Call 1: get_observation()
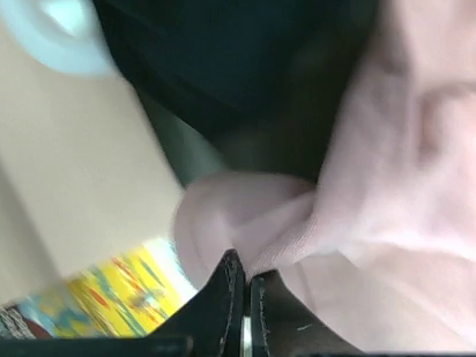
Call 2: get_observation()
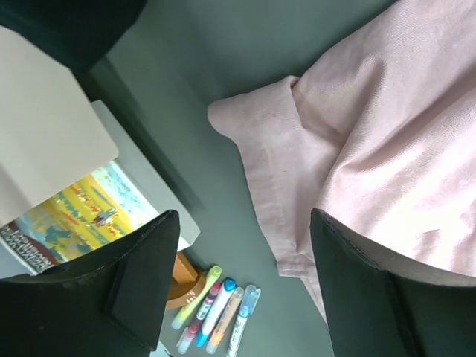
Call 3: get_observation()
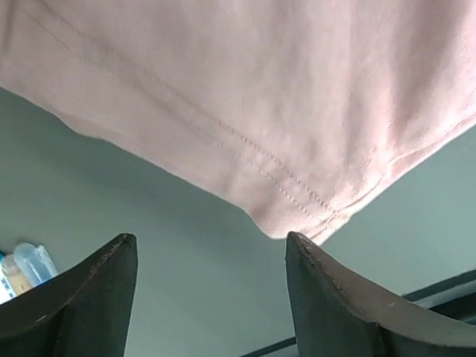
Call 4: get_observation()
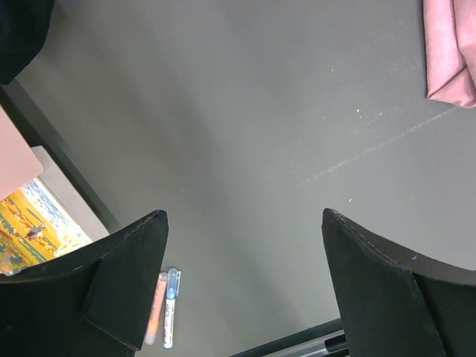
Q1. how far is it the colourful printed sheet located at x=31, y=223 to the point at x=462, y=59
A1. 44.1 cm

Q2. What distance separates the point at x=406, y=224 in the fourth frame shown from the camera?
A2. 31.1 cm

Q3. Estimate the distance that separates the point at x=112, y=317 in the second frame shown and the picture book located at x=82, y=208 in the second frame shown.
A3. 18.6 cm

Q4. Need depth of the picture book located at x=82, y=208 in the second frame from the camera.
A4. 23.5 cm

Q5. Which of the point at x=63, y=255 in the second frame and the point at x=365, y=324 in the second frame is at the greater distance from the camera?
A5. the point at x=63, y=255 in the second frame

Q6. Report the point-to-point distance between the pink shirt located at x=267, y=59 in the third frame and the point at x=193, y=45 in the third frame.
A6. 2.4 cm

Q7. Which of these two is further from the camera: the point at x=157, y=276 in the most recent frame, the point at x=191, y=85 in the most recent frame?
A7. the point at x=191, y=85 in the most recent frame

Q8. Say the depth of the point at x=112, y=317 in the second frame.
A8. 7.6 cm

